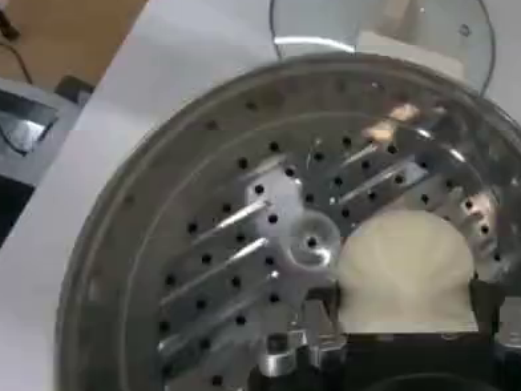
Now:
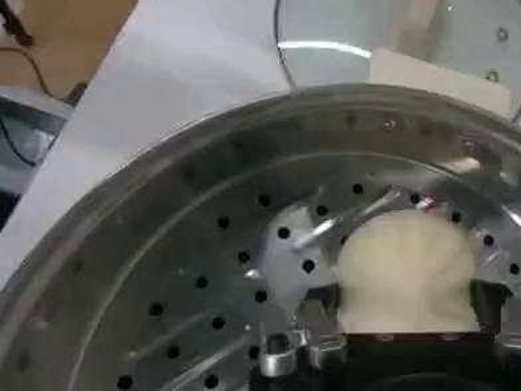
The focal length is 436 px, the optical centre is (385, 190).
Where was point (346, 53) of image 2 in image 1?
[331, 44]
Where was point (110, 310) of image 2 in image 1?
[158, 225]
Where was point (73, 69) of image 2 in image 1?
[59, 63]
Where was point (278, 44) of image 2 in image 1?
[272, 30]
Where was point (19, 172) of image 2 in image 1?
[11, 159]
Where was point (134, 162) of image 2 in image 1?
[193, 100]
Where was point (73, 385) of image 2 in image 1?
[133, 277]
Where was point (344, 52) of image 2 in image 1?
[330, 43]
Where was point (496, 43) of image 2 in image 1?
[460, 36]
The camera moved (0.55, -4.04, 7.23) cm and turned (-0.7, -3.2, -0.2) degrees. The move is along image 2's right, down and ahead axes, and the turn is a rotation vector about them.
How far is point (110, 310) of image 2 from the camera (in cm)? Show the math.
Same point in image 1: (158, 225)
Lens distortion: small
Corrected for the turn = (158, 225) rotated by (0.7, 3.2, 0.2) degrees = (188, 218)
Shift in y = 218 − 310 = -92 px
Pixels from centre = 218 − 190 = 28 px
Depth = (focal length × move down − pixels from centre × move ahead) / shift = (436 × (-4.04) − 28 × 7.23) / (-92) = (-1761.44 − 202.44) / (-92) = -1963.88 / (-92) = 21.3 cm
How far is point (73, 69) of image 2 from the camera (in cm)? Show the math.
Same point in image 1: (59, 63)
Lens distortion: too large to triangulate
Estimated depth ≈ 109.3 cm
